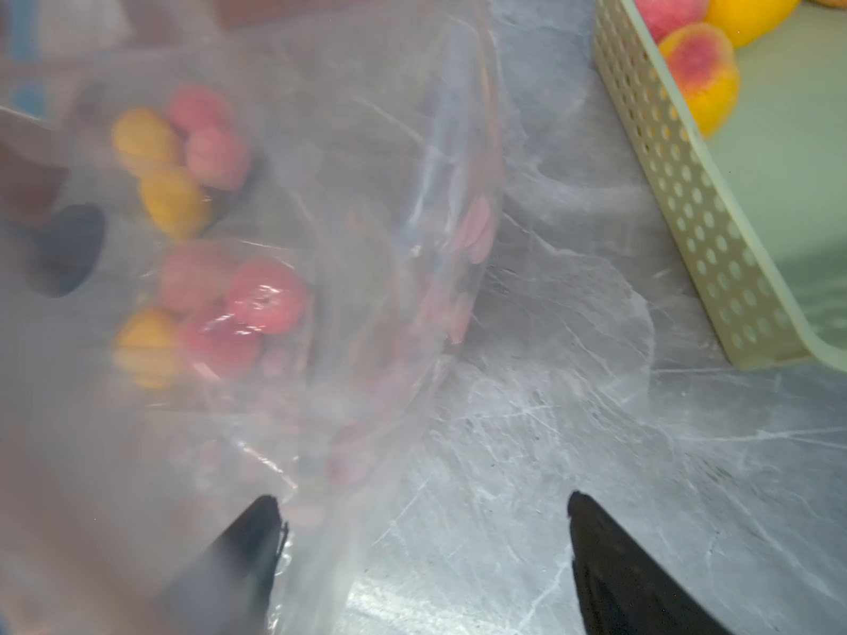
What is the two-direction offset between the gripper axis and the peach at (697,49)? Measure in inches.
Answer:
Right 6.6 inches and up 4.9 inches.
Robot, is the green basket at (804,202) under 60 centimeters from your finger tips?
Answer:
Yes.
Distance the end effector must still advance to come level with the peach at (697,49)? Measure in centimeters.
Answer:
About 20.3 centimeters.
